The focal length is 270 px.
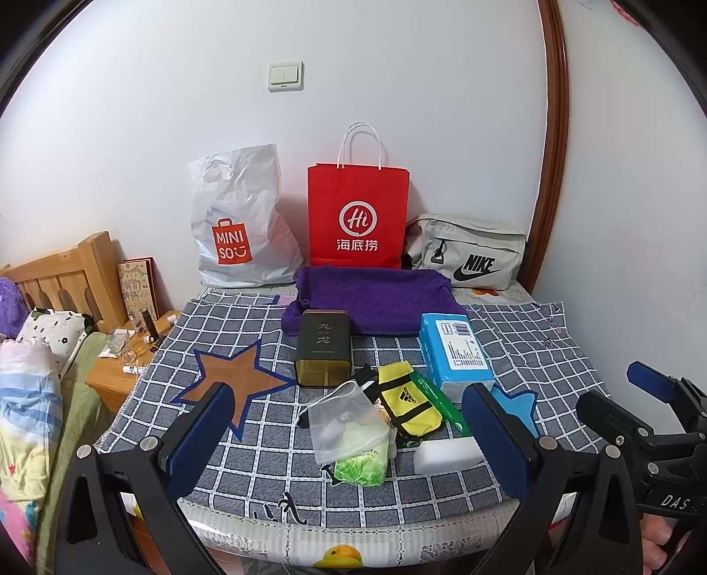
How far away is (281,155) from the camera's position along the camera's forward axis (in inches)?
23.79

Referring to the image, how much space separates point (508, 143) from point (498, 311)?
0.507 m

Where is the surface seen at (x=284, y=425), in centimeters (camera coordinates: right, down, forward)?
(-8.7, 15.7, 33.2)

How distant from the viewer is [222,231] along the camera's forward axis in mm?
512

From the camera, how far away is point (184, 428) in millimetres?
70

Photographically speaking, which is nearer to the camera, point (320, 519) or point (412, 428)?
point (320, 519)

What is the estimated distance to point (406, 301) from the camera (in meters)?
0.599

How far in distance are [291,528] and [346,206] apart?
1.948 feet

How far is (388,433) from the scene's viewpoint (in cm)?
28.0

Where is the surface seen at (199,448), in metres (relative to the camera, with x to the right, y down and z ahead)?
(-0.051, 0.047, 0.072)

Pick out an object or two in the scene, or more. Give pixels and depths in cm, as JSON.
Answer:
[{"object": "Miniso plastic bag", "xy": [238, 220], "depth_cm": 49.6}, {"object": "dark tin", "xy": [324, 347], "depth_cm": 38.1}, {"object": "white sponge block", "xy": [446, 454], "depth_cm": 26.6}, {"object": "grey Nike bag", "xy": [468, 256], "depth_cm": 63.1}, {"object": "green packet", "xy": [359, 462], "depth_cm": 27.1}, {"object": "blue tissue pack", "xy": [455, 354], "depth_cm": 38.6}]

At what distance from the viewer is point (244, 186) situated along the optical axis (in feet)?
1.541

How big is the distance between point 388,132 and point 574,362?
70.8 centimetres

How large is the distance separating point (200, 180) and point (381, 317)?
18.56 inches

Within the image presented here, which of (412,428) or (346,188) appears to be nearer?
(412,428)

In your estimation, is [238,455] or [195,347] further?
[195,347]

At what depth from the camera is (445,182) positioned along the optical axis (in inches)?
26.21

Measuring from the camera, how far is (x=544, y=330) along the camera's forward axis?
532 mm
